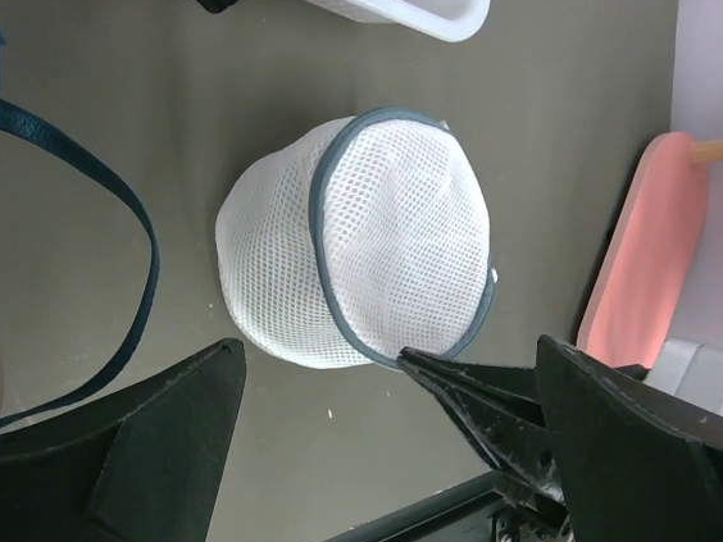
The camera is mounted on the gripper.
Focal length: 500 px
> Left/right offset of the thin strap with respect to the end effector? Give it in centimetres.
left by 21.9
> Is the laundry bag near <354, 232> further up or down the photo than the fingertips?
Up
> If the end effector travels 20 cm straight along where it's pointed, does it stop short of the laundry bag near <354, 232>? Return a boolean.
False
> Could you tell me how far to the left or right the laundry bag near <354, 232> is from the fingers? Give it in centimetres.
left by 1.8
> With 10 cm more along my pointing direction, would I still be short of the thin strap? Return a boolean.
True
